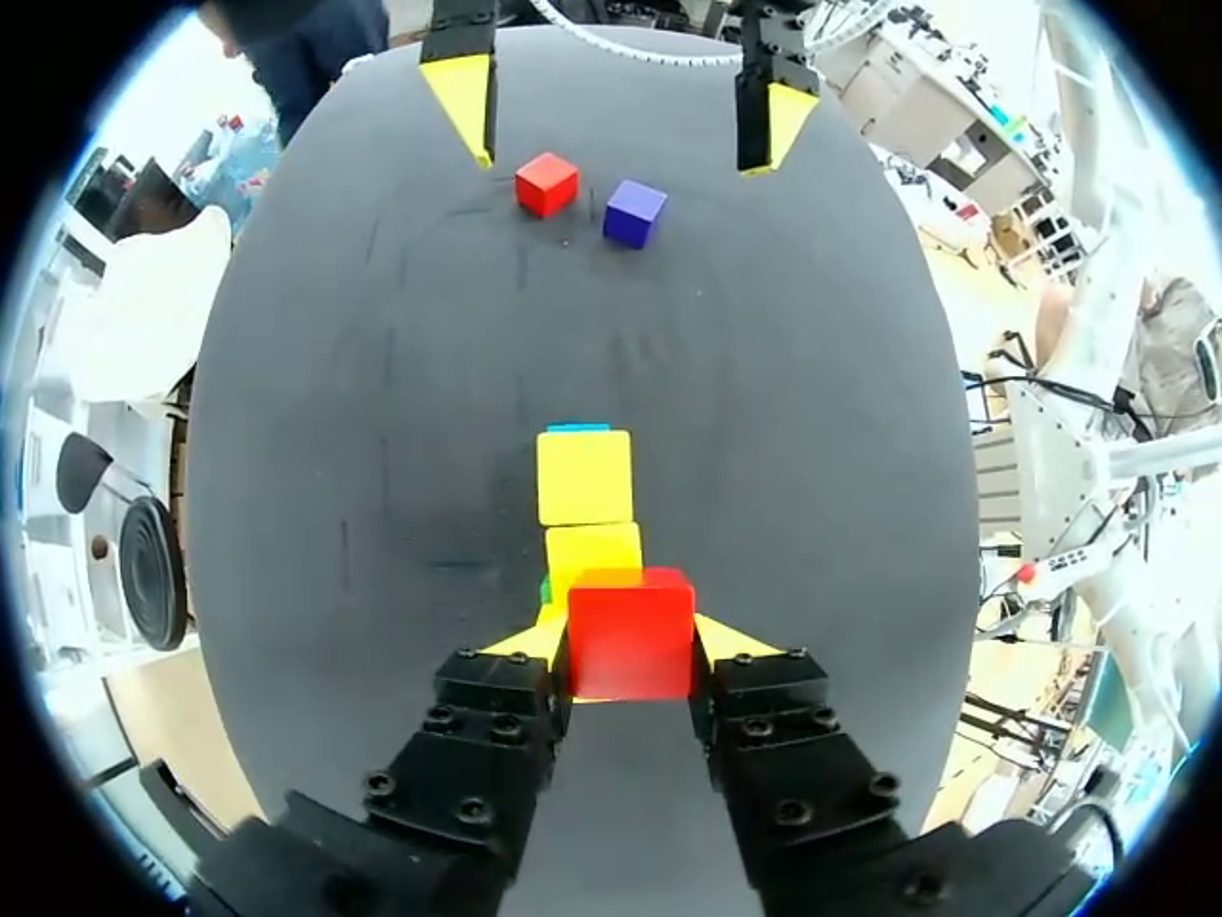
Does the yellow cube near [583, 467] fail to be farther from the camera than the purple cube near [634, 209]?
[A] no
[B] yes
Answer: [B] yes
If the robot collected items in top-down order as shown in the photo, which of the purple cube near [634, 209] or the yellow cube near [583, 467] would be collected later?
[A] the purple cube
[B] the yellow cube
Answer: [B] the yellow cube
